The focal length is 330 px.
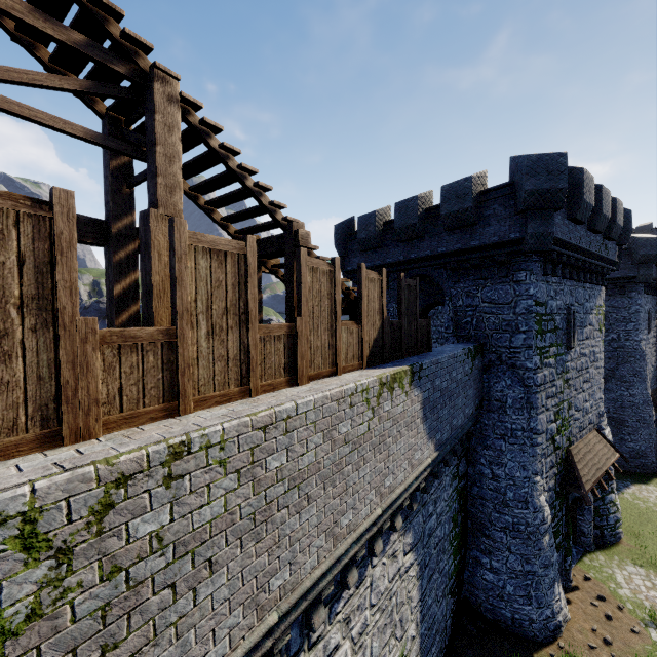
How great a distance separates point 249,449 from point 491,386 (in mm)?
11805

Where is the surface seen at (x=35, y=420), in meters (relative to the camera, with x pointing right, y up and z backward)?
(-2.41, -0.76, -2.71)

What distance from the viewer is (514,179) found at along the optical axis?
11.8 meters

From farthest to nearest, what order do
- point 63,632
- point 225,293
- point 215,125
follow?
point 215,125
point 225,293
point 63,632

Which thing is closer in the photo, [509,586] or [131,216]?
[131,216]

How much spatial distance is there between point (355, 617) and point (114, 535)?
602cm

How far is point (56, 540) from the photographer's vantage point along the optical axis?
2316mm

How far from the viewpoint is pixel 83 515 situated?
244 centimetres

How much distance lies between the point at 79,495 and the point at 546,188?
13.9m

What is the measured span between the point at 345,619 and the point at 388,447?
3.26 metres

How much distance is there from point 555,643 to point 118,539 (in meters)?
16.2

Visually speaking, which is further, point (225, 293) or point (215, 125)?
point (215, 125)

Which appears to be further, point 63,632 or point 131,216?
point 131,216

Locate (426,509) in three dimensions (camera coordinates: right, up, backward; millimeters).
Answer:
(2865, -5296, -9602)

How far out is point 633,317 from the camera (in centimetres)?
2461

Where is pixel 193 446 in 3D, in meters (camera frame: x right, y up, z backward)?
(-1.29, -1.13, -3.15)

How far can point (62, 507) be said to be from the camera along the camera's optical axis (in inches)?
92.1

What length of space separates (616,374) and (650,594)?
16595mm

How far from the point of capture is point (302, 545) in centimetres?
442

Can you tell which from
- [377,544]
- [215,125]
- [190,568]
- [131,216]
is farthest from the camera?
[377,544]

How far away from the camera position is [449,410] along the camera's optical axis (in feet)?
31.7

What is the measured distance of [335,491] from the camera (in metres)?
5.03

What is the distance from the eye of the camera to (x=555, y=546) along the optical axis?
1359 cm
